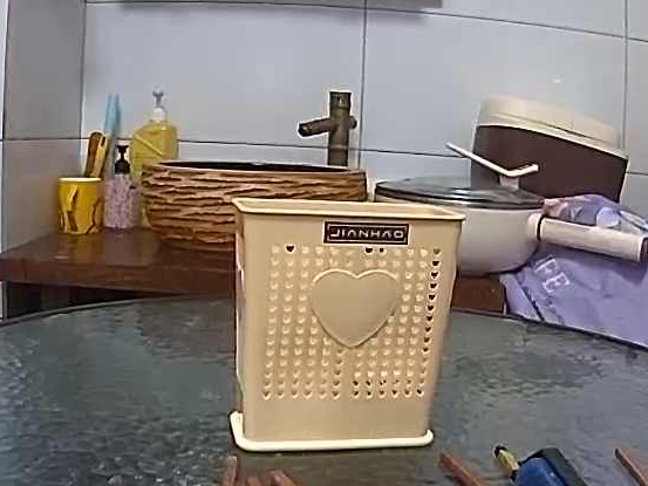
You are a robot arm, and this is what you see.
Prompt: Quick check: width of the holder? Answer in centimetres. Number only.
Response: 13.4

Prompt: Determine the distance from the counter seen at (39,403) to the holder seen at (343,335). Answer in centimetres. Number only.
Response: 23.3

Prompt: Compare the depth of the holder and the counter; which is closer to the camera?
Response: holder

